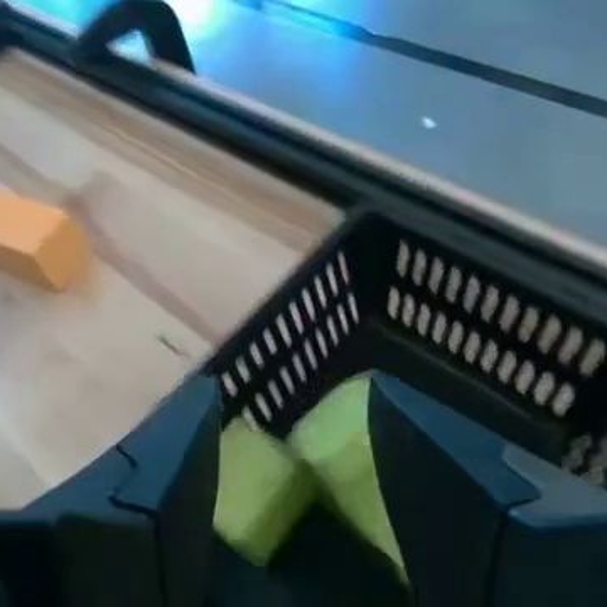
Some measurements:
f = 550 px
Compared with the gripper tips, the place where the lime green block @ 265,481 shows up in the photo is lower.
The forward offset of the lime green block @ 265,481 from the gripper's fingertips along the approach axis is 4.8 cm.
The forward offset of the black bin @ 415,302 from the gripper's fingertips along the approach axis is 10.4 cm.
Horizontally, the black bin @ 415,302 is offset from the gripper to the right.
